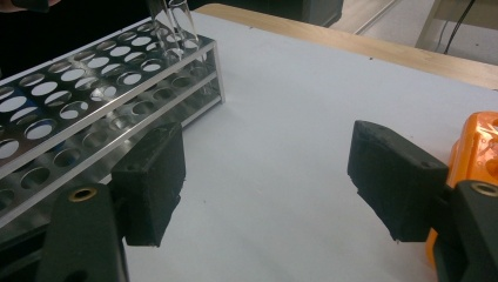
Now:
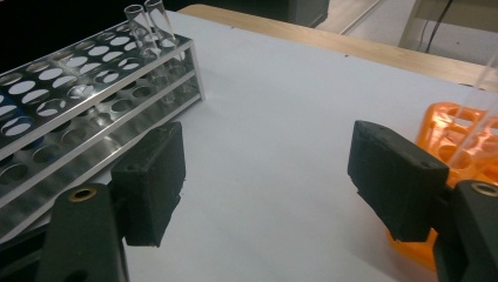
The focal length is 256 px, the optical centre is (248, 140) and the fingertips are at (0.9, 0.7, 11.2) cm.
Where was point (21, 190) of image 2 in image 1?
[43, 195]
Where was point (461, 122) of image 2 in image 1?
out of view
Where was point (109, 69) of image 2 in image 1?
[131, 71]
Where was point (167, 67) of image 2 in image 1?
[188, 68]
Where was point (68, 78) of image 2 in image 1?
[90, 79]
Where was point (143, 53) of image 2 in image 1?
[165, 54]
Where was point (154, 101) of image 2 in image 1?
[175, 104]
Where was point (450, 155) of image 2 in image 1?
out of view
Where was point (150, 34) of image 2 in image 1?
[173, 34]
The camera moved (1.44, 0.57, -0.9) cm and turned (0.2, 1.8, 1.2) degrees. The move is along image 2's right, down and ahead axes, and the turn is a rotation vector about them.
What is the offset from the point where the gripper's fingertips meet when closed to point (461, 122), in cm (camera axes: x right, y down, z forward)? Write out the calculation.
Match in image 1: out of view, so can't triangulate
Depth ≈ 18.6 cm
Right of the camera = (x - centre x) × depth / focal length = (461 - 248) × 18.6 / 256 = 15.5 cm
Down from the camera = (y - centre y) × depth / focal length = (122 - 140) × 18.6 / 256 = -1.3 cm
Offset = (right, down, depth) - fingertips = (15.5, -1.3, 18.6) - (0.9, 0.7, 11.2) = (14.6, -2.0, 7.4) cm
If I closed now, would that point be between the fingertips? no
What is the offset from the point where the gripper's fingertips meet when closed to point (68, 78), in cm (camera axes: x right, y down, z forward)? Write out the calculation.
Match in image 1: (90, 79)
Lens distortion: small
With the camera's turn undone = (90, 79) rotated by (-0.2, -1.8, -1.2) degrees = (78, 82)
Shift in x = 78 - 68 = 10 px
Pixels from centre = 78 - 248 = -170 px
Depth = (focal length × move right - pixels from centre × move ahead) / shift = (256 × 1.44 - (-170) × (-0.9)) / 10 = (368.64 - 153) / 10 = 215.64 / 10 = 21.6 cm
Right of the camera ≈ -15.4 cm
Down from the camera ≈ -5.3 cm
Offset = (right, down, depth) - fingertips = (-15.4, -5.3, 21.6) - (0.9, 0.7, 11.2) = (-16.3, -6.0, 10.4) cm
If I closed now, would that point be between the fingertips? no
